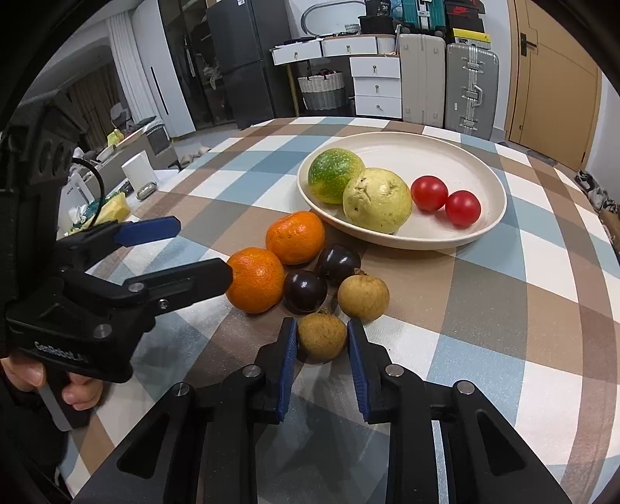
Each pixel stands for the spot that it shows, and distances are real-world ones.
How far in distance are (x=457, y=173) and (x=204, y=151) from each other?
2.06 metres

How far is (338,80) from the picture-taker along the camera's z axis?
136.6 centimetres

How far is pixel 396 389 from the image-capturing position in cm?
6.8

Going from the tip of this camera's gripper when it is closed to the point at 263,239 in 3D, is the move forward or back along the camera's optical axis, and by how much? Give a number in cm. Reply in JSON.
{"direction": "forward", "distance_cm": 6.8}

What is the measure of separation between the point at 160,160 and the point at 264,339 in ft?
5.70

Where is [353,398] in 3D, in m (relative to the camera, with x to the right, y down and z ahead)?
(0.017, 0.068, 0.110)

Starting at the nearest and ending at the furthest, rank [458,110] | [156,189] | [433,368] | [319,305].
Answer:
1. [433,368]
2. [319,305]
3. [156,189]
4. [458,110]

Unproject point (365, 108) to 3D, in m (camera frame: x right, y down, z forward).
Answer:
(0.322, -1.159, 1.425)

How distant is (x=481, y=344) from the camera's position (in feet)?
0.37

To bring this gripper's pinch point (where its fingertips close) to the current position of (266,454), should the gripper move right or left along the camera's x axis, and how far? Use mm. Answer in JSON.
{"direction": "left", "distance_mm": 30}

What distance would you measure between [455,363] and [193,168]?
44.6 centimetres

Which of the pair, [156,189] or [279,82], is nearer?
[156,189]

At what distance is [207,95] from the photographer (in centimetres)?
183.4

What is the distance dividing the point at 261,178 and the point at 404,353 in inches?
9.69

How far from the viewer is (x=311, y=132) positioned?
14.05 inches

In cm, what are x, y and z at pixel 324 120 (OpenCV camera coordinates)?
(0.6, -28.5, 39.6)

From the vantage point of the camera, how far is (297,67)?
145.9cm

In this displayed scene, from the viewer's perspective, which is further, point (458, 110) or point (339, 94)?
point (339, 94)

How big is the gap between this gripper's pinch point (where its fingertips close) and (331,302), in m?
0.02

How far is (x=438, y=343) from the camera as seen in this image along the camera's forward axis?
12.1cm

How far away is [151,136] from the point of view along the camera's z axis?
113.5 centimetres

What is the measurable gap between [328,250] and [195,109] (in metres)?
3.00

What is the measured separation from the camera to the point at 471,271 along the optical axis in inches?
5.79

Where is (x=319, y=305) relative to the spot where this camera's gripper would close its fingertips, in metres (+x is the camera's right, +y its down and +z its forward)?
(-0.002, -0.015, 0.010)

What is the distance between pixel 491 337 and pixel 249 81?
7.320 ft

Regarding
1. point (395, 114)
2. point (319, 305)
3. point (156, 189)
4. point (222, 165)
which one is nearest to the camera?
point (319, 305)
